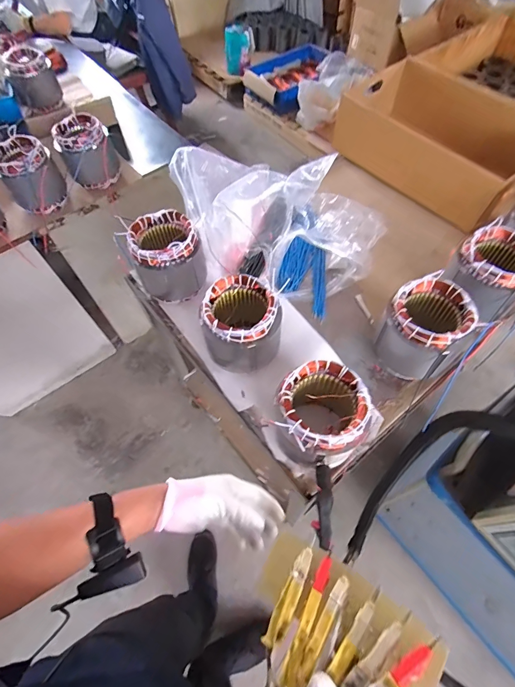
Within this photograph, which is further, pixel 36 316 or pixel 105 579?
pixel 36 316

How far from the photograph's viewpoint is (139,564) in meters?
0.427

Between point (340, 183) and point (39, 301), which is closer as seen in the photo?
point (340, 183)

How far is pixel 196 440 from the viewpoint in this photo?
1543 mm

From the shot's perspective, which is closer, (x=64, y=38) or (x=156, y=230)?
(x=156, y=230)

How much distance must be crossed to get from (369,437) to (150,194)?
111.7 centimetres

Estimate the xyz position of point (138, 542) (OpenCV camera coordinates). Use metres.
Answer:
(-0.459, 0.770, 1.394)

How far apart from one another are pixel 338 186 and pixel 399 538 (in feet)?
4.057

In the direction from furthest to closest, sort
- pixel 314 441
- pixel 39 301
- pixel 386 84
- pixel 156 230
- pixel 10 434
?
pixel 10 434 → pixel 39 301 → pixel 386 84 → pixel 156 230 → pixel 314 441

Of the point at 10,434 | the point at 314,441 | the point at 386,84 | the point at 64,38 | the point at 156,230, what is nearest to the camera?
the point at 314,441

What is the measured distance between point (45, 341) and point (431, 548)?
5.515 ft

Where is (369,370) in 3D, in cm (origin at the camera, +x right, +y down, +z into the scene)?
(24.1, 5.8, 77.4)

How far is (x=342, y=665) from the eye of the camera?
1.032 ft

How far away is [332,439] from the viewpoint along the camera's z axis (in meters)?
0.533

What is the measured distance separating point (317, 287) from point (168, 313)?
0.371 m

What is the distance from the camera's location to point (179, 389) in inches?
65.70

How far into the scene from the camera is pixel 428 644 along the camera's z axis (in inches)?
11.93

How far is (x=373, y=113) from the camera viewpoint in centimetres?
102.0

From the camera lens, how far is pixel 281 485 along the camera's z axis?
1238 mm

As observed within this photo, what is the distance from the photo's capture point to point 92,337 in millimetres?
1674

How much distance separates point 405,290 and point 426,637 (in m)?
0.540

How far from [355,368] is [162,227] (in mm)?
544

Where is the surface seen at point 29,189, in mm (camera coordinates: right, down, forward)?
(-673, -455, 1063)
